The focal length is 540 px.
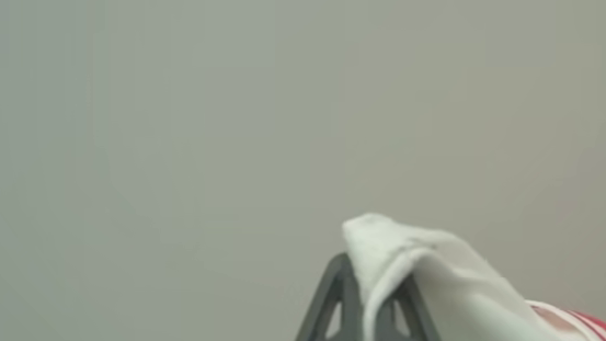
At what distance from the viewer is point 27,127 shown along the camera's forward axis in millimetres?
350

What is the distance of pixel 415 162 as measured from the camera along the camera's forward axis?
1.101 ft

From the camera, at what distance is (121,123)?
34.6 centimetres

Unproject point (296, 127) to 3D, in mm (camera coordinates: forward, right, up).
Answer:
(338, -3, 26)

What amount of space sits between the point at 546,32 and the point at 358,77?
0.127 meters

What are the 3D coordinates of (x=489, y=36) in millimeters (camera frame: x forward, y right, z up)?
(342, 118, 84)

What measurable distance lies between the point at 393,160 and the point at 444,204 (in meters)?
0.042

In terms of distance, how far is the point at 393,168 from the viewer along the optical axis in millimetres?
336

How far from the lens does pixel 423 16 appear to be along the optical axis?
342 millimetres

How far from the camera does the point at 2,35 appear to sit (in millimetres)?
353

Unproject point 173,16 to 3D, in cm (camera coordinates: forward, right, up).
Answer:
(34.7, -7.8, 9.3)

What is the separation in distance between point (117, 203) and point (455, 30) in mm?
236

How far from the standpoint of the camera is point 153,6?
352 mm

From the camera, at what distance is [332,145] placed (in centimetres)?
33.8

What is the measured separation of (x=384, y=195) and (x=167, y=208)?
5.29 inches

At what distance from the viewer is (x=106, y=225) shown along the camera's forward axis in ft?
1.103

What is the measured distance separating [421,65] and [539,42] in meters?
0.081

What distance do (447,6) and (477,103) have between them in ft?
0.209
